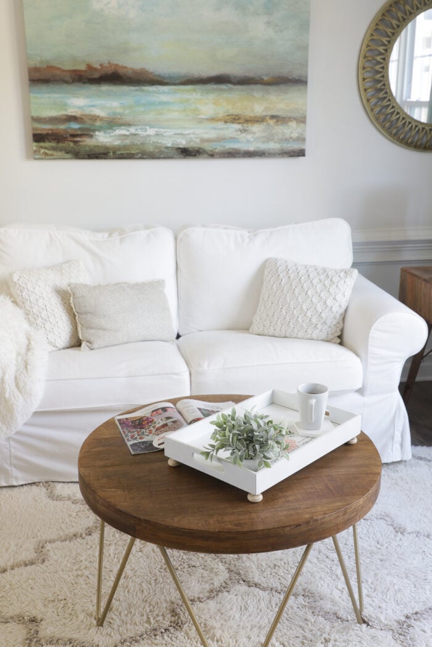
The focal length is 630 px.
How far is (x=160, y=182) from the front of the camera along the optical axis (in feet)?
10.3

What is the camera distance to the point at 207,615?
1.76 meters

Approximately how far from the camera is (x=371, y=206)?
3355mm

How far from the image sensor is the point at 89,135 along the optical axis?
118 inches

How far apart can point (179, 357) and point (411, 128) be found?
179 centimetres

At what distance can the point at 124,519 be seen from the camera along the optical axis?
1.42m

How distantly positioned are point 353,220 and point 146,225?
3.68ft

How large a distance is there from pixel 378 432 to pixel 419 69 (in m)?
1.85

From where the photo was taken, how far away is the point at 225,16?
2.96m

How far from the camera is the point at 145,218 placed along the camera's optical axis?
3.19m

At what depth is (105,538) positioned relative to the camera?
210 cm

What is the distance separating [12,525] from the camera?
7.13ft

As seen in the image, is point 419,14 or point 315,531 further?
point 419,14

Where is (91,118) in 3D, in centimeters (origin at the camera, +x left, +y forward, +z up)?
(58, 298, 96)

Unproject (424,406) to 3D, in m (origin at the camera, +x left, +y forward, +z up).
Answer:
(-1.04, 3.17, -0.42)

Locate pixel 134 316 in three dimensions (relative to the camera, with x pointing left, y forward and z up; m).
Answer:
(0.33, 2.61, 0.03)

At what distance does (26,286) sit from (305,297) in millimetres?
1152

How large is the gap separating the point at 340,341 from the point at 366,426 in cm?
38

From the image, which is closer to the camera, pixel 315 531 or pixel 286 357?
pixel 315 531

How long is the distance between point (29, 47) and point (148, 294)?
4.13 feet

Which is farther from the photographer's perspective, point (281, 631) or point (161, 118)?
point (161, 118)

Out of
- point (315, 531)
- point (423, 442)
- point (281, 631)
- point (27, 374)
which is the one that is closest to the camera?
point (315, 531)

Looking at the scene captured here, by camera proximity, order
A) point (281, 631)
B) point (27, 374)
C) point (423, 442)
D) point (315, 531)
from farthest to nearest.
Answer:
1. point (423, 442)
2. point (27, 374)
3. point (281, 631)
4. point (315, 531)
